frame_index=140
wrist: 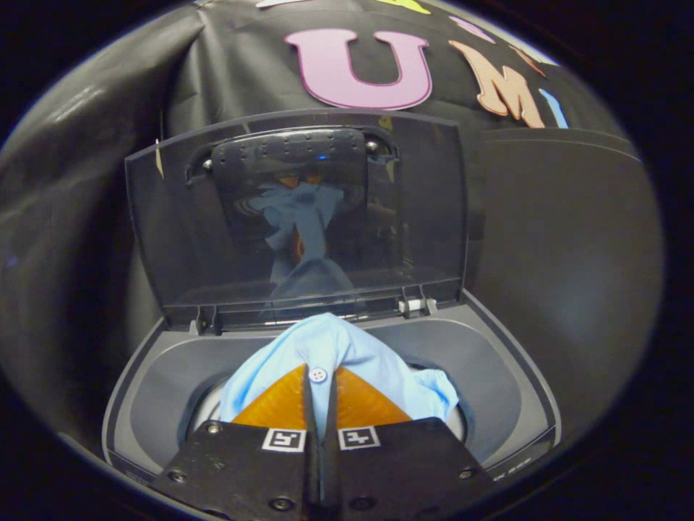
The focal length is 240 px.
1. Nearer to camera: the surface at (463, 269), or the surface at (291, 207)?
The surface at (291, 207).
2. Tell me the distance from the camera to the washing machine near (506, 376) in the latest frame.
141 millimeters.
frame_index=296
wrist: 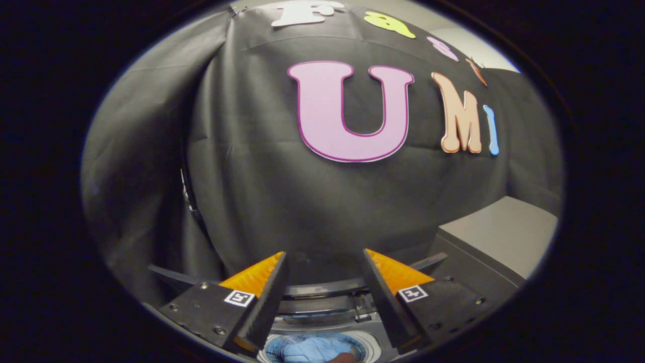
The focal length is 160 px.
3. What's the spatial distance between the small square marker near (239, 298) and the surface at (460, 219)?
319 millimeters.
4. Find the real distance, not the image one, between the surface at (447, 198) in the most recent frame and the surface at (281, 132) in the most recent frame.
536 millimeters.
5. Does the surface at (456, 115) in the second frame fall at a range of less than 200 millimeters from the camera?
No.
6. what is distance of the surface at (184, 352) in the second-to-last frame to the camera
190 millimeters.
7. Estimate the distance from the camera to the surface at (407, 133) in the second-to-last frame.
182 millimeters.
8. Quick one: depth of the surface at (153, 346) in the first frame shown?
178 millimeters.
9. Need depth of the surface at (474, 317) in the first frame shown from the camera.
220 millimeters.
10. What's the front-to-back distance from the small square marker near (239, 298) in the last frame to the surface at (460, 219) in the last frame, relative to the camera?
154 millimeters.
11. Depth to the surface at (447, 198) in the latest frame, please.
435 millimeters.
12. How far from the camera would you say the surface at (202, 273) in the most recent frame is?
240 millimeters.
